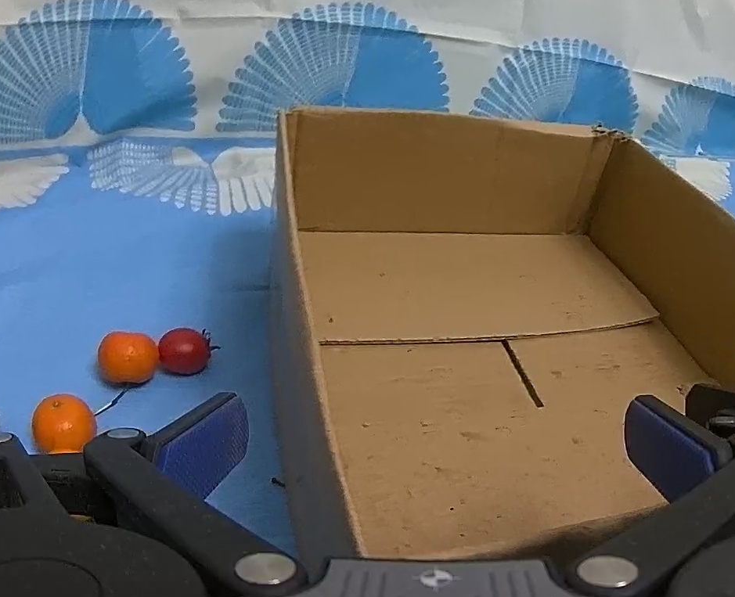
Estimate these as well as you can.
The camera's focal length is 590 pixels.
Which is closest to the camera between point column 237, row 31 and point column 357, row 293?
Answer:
point column 357, row 293
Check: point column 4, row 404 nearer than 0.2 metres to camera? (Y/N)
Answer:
N.
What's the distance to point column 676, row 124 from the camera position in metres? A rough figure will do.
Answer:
0.78
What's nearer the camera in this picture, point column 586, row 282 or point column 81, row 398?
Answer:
point column 81, row 398
